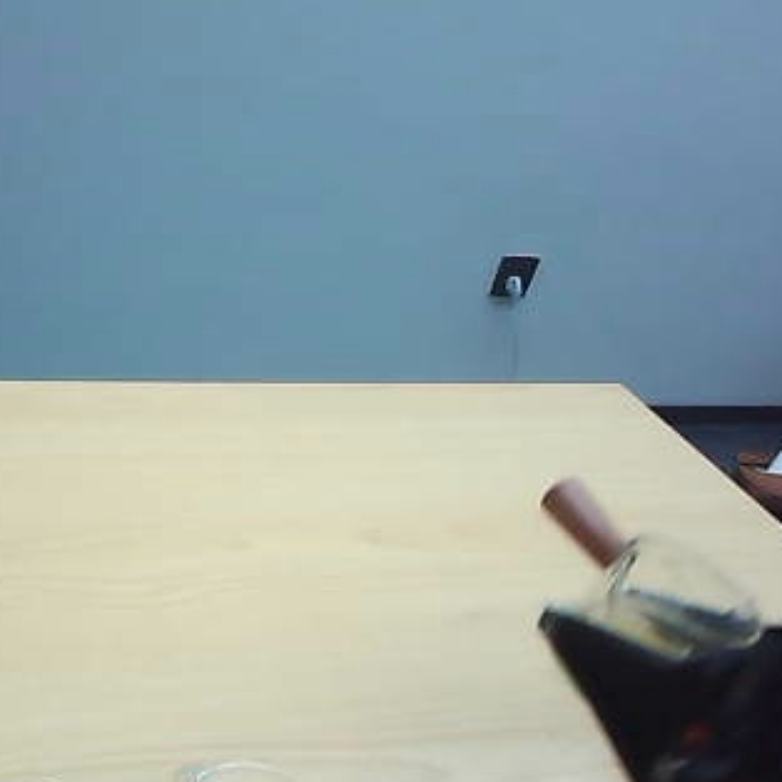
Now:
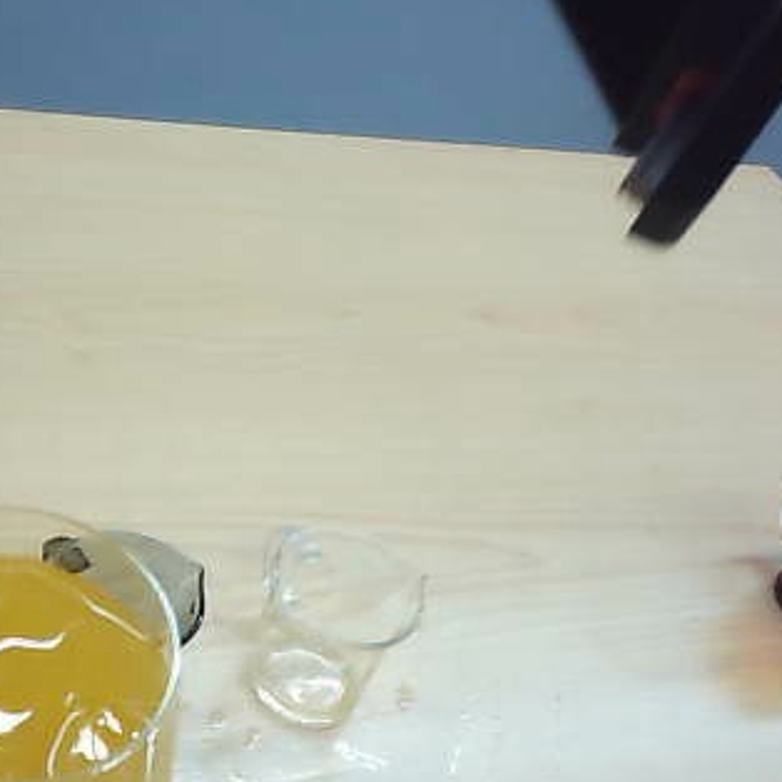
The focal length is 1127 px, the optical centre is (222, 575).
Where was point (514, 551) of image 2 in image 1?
[422, 766]
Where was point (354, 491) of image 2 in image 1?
[261, 719]
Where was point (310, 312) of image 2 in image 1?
[206, 547]
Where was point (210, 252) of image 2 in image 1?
[106, 498]
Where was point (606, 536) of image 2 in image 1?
[509, 743]
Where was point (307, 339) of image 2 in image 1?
[205, 573]
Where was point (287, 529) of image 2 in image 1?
[197, 763]
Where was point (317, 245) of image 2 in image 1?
[209, 483]
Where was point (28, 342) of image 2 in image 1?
out of view
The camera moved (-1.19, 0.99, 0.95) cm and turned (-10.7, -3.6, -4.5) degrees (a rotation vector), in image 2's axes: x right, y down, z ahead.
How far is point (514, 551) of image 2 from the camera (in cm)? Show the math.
Match in image 1: (422, 766)
Lens distortion: small
Corrected for the turn = (422, 766) rotated by (10.7, 3.6, 4.5) degrees = (485, 573)
Parallax in x = 485 - 514 = -29 px
Pixels from centre = 485 - 222 = 263 px
Depth = (focal length · move right - pixels from centre · move ahead) / parallax = (1127 · (-1.19) - 263 · 0.95) / (-29) = (-1341.13 - 249.85) / (-29) = -1590.98 / (-29) = 54.9 cm
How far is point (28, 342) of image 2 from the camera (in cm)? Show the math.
Match in image 1: out of view, so can't triangulate
Depth by eye ≈ 56.9 cm
